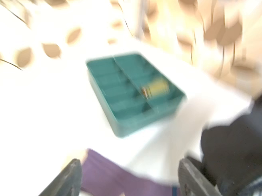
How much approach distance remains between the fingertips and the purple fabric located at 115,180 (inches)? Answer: 4.6 inches
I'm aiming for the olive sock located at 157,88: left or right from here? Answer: Right
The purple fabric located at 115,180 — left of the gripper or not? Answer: Yes
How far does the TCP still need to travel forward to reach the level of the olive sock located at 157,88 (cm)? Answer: 32.2 centimeters
